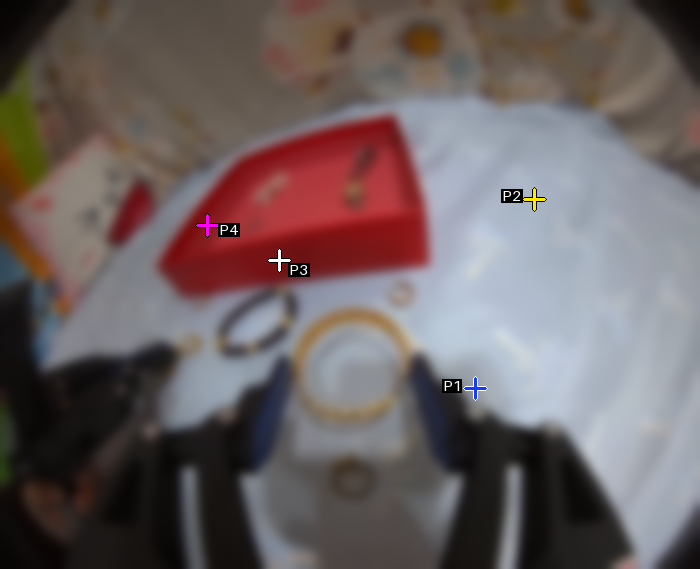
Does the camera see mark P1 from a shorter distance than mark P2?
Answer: Yes
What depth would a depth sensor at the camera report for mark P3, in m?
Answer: 0.192 meters
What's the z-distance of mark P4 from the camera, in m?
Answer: 0.284 meters
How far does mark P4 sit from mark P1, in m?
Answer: 0.314 meters
